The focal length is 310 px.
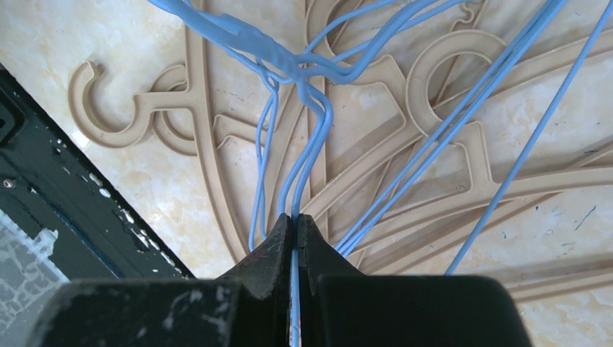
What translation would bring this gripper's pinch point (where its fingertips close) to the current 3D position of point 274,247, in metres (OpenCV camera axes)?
(-0.006, 0.002, -0.050)

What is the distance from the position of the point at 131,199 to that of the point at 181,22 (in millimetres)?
176

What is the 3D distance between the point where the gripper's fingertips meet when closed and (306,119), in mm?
132

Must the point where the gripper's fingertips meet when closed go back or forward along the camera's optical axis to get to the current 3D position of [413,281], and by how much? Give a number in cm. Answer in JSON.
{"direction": "back", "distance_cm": 11.5}

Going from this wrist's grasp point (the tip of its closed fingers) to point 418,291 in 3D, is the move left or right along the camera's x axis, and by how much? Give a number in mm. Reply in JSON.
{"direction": "right", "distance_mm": 16}

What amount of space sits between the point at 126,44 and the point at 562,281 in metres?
0.433

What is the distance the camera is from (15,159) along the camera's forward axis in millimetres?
308

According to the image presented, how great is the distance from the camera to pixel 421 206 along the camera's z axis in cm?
26.9

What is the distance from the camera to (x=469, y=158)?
0.252 meters

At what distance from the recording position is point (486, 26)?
0.740ft

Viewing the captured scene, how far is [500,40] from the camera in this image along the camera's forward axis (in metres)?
0.224

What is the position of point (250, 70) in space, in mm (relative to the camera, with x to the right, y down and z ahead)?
(-46, -86, 256)

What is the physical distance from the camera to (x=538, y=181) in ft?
0.823

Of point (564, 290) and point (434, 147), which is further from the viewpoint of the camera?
point (564, 290)

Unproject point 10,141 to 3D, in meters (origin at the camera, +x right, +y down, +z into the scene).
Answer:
(-0.291, -0.034, 0.303)

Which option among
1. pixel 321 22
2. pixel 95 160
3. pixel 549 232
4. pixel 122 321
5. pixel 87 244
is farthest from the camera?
pixel 87 244

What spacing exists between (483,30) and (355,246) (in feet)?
0.654

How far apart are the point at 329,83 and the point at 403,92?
59mm

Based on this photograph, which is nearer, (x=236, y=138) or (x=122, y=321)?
(x=122, y=321)

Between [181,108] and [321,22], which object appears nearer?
[321,22]

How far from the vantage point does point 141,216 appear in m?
0.314

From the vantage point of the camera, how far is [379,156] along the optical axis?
257 millimetres

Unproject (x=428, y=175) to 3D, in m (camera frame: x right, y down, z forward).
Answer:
(0.102, 0.000, 0.262)

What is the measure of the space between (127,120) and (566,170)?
14.80 inches

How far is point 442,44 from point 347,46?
0.229ft

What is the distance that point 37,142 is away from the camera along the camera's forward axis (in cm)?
30.2

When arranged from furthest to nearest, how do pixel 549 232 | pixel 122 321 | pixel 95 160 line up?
pixel 95 160, pixel 549 232, pixel 122 321
